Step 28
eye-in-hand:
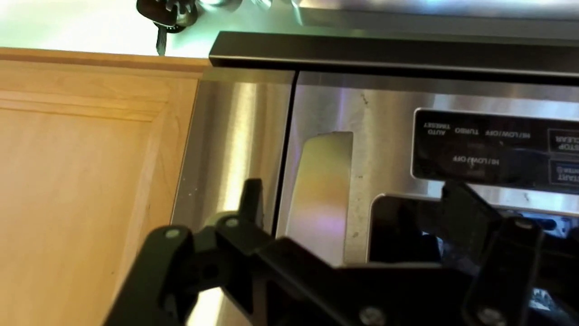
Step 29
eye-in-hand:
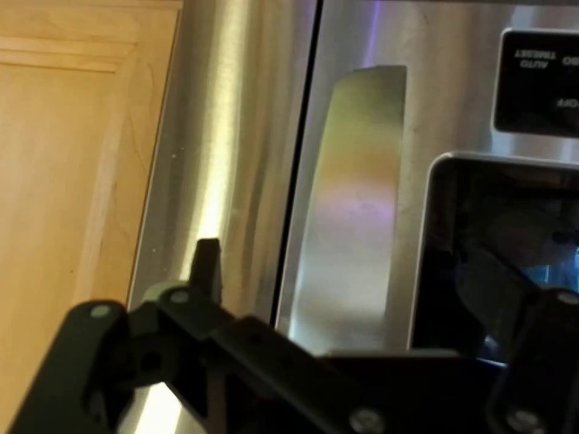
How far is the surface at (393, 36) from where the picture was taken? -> 21.4 cm
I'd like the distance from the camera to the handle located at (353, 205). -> 18.6 cm
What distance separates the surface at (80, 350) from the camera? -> 9.0 cm
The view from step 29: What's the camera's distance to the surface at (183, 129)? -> 23.1 cm
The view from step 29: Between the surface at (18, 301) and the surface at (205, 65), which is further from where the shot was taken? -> the surface at (18, 301)
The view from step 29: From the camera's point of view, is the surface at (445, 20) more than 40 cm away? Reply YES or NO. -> NO
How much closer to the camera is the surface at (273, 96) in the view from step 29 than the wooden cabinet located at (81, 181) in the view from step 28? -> 12.1 cm
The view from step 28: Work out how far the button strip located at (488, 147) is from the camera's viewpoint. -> 21.1 cm
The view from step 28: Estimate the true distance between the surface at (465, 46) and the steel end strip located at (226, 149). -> 18.7 cm
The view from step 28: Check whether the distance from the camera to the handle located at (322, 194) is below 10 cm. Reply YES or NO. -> NO
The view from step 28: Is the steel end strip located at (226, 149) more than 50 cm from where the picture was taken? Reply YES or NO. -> NO
